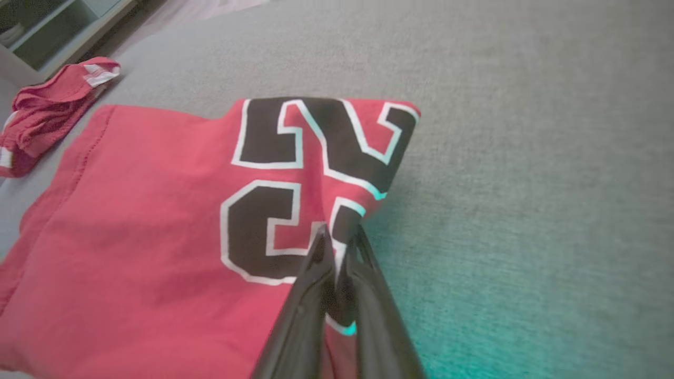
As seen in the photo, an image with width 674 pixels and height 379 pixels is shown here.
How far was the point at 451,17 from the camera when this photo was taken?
18.0 centimetres

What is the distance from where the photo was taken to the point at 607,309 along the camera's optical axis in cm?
8.7

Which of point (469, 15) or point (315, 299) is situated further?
point (469, 15)

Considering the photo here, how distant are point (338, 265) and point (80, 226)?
14.0 centimetres

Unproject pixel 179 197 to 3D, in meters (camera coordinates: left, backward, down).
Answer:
(0.072, -0.118, -0.006)

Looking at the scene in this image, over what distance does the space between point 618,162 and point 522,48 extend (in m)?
0.086

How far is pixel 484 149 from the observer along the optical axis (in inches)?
4.89

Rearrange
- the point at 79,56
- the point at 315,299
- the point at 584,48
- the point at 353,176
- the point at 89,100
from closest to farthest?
the point at 315,299 → the point at 353,176 → the point at 584,48 → the point at 89,100 → the point at 79,56

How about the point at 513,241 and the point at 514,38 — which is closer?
the point at 513,241

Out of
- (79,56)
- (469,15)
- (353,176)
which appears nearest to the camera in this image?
(353,176)

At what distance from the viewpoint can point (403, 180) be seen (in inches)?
5.10

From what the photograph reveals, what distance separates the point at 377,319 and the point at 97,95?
0.449 metres

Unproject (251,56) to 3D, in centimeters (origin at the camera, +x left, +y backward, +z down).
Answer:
(7.9, -23.8, -14.4)

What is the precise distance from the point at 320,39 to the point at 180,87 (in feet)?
0.488

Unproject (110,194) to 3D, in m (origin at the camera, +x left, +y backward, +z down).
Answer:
(0.119, -0.132, -0.008)

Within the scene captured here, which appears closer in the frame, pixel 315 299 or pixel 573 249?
pixel 315 299

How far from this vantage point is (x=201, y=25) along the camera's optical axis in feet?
1.137

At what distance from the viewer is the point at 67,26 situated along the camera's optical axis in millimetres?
1489

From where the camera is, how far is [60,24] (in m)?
1.459

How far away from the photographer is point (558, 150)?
11.3 cm

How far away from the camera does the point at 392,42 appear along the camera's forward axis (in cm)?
18.3

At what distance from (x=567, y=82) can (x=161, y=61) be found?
403mm

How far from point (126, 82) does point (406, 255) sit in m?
0.402
